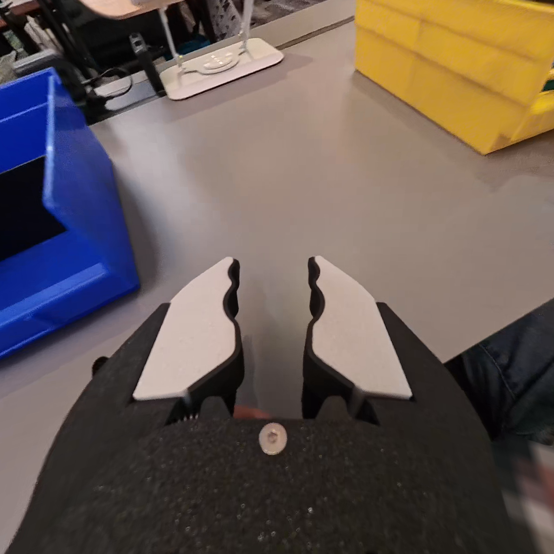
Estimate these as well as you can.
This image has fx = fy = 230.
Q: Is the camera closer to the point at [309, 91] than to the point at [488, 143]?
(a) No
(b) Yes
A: (a)
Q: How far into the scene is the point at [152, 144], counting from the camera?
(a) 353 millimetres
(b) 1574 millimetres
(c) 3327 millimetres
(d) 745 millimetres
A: (a)
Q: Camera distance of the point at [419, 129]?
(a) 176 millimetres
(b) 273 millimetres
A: (b)
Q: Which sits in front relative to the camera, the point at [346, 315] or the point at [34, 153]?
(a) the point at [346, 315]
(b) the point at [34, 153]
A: (a)
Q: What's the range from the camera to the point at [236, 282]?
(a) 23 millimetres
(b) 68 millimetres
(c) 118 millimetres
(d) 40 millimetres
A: (c)
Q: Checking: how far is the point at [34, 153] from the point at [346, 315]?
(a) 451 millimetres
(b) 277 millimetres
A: (a)
